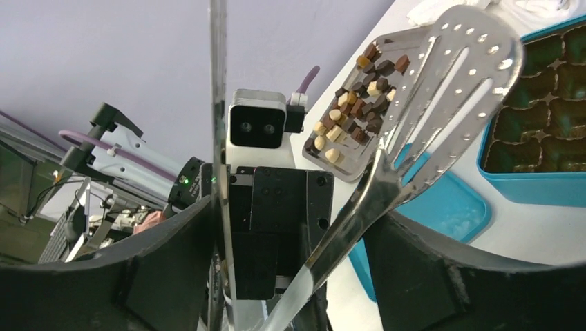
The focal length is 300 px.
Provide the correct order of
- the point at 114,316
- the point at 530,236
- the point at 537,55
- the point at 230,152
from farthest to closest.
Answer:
the point at 537,55 > the point at 530,236 > the point at 230,152 > the point at 114,316

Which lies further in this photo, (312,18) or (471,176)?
(312,18)

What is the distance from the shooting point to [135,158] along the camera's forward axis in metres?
0.371

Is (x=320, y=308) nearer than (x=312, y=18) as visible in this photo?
Yes

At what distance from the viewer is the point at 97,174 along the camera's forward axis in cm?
39.4

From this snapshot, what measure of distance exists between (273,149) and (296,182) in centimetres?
4.0

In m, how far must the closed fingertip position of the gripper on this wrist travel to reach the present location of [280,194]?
0.072

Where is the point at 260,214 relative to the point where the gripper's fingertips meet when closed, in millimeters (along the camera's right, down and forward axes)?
(-21, 19, 69)

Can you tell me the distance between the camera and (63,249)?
77.8 cm

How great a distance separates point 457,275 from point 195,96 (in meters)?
0.828

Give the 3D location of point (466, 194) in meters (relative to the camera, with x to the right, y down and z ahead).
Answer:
(0.211, 0.034, 0.358)

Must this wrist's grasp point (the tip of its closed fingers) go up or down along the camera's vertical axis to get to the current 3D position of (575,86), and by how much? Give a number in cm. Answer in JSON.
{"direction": "up", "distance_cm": 9.5}

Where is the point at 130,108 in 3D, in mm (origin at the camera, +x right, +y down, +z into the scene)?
(-423, -153, 782)

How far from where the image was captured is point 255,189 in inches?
8.69

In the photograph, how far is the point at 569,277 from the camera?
0.041 meters

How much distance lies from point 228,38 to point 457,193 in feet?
2.124

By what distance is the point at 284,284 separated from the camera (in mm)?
223

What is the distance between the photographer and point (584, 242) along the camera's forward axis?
0.836 ft

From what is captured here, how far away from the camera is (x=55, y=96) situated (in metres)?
0.731

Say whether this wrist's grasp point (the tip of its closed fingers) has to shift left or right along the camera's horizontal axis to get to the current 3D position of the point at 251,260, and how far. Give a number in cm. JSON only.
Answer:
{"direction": "left", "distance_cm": 2.8}

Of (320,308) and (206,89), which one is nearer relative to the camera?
(320,308)

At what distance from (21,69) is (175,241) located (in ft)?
2.880

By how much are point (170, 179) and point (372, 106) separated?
0.406 metres

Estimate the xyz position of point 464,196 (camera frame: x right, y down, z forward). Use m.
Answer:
(0.208, 0.037, 0.358)

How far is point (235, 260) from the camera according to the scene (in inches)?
8.44

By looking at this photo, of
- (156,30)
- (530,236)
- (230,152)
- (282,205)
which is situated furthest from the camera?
(156,30)

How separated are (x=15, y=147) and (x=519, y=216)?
0.914 m
